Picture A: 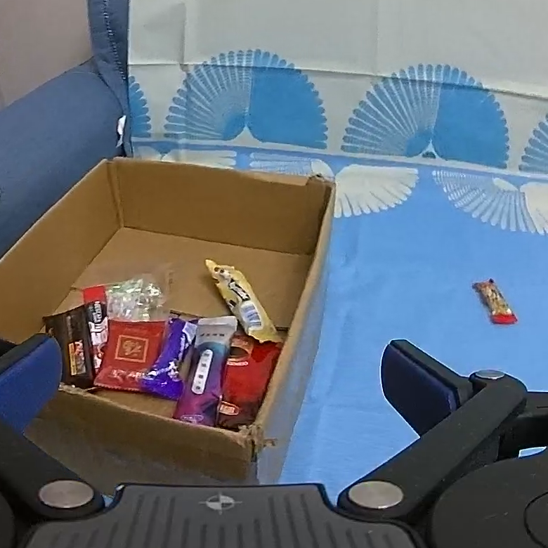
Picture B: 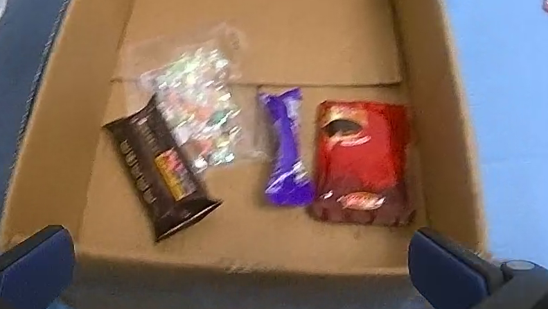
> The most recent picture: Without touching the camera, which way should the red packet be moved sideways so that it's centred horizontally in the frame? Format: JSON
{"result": "left"}
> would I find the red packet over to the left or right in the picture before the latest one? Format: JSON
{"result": "left"}
